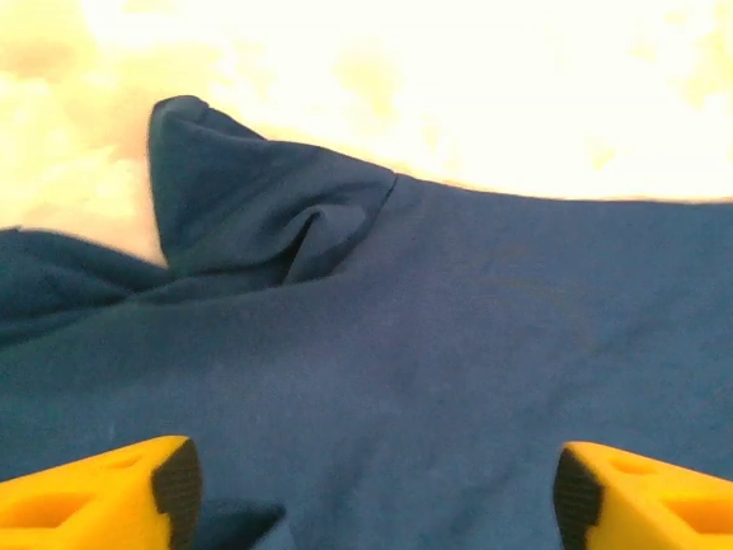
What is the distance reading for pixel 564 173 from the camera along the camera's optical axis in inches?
10.15

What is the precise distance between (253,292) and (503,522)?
0.146 metres

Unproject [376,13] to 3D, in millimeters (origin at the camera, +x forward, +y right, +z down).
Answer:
(238, 5, -124)

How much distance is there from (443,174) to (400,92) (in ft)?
0.143

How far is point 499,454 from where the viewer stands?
0.717 ft

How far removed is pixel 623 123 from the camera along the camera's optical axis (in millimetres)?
277

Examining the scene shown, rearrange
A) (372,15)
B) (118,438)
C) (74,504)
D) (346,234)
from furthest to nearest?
(372,15) → (346,234) → (118,438) → (74,504)

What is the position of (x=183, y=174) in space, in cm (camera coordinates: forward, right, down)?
(18.4, -6.7, -3.7)

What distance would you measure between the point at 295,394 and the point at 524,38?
217mm

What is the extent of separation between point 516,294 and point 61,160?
0.197 m

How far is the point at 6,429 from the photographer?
158 mm

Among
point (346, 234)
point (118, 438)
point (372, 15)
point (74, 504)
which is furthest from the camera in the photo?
point (372, 15)

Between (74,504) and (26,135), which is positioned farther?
(26,135)

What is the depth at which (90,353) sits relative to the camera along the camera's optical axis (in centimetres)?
16.9

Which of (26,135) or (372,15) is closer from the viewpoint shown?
(26,135)

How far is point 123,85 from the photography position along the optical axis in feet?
0.642

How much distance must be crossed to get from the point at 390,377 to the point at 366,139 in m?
0.106

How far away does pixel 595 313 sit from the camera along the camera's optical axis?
24.9 cm

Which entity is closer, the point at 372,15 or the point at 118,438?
the point at 118,438

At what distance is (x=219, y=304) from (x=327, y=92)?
0.106 m

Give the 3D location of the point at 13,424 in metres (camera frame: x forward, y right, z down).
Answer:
(0.159, -0.113, 0.048)

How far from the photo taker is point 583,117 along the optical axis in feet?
0.881

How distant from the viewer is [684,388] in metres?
0.259
